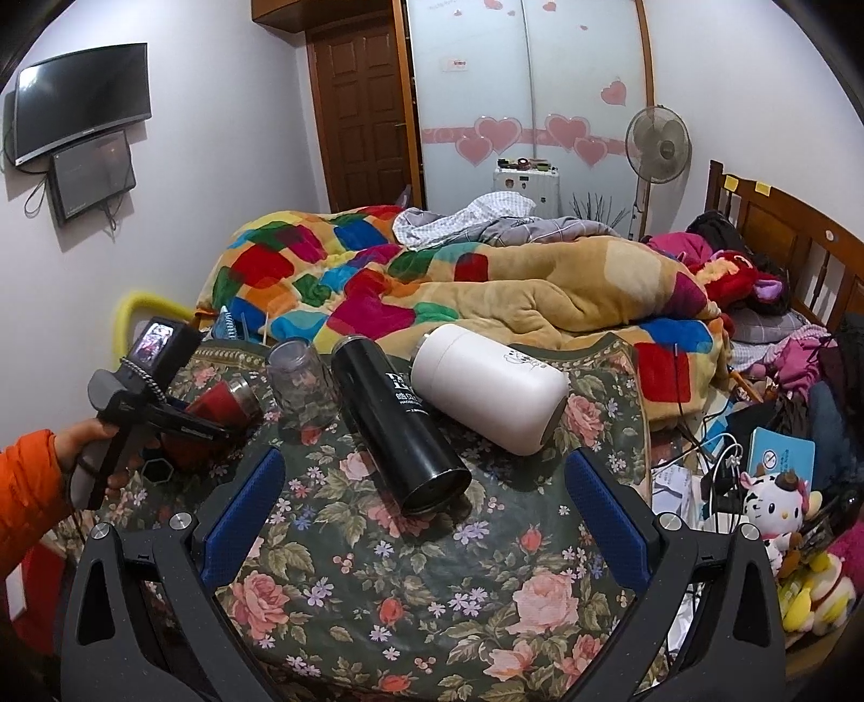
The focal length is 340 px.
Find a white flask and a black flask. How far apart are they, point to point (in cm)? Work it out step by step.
White flask: at (491, 399), depth ≈ 26.9 cm
Black flask: at (399, 426), depth ≈ 26.8 cm
Offset across the image ≈ 7.8 cm
Depth offset = 26.9 - 26.8 = 0.1 cm
Straight-line distance = √(offset across the image² + depth offset²) = √(7.8² + 0.1²) = 7.8 cm
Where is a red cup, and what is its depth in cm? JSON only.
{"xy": [221, 403], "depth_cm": 32.4}
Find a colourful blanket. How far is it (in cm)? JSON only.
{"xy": [432, 291], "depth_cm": 71.7}
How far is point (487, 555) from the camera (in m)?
0.232
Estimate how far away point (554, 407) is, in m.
0.253
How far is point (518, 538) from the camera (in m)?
0.238
